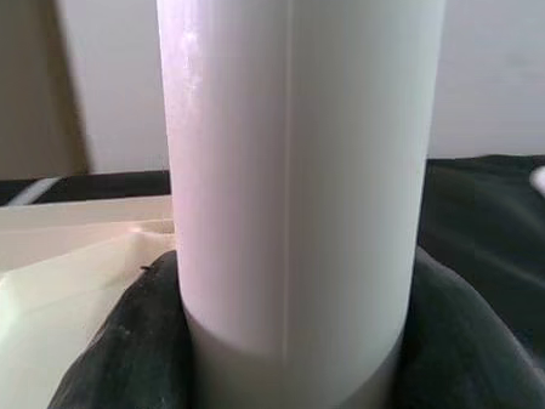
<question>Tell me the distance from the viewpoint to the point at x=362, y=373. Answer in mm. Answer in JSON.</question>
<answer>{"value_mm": 65}</answer>
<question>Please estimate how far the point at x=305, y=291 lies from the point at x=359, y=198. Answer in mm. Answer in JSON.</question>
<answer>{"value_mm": 13}</answer>
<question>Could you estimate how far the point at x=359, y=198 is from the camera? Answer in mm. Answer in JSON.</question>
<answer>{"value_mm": 59}</answer>
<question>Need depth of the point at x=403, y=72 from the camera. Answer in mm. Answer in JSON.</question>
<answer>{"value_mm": 59}</answer>
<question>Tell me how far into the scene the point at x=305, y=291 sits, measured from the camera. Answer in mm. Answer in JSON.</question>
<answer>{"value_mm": 60}</answer>
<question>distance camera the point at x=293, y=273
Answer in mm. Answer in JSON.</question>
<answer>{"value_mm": 59}</answer>
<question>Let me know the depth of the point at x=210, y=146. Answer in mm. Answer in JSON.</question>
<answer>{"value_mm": 60}</answer>
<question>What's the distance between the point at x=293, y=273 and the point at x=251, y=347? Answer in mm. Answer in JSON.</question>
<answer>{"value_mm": 12}</answer>
